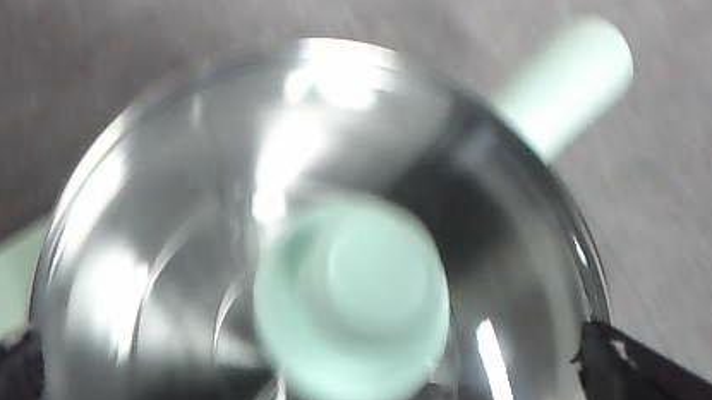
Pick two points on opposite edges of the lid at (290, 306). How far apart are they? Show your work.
True size ≈ 15.4 cm
Edge pixels: (33, 308), (604, 304)
Size in pixels = sqrt((604 - 33)^2 + (308 - 304)^2) = 571 px
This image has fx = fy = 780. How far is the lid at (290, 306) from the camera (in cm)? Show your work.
Depth = focal length * true size / size in pixels = 780 * 15.4 / 571 = 21.0 cm
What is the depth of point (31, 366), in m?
0.120
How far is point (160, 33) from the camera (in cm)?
39.3
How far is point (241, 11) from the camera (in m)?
0.407
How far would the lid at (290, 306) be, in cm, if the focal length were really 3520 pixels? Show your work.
Depth = focal length * true size / size in pixels = 3520 * 15.4 / 571 = 94.9 cm
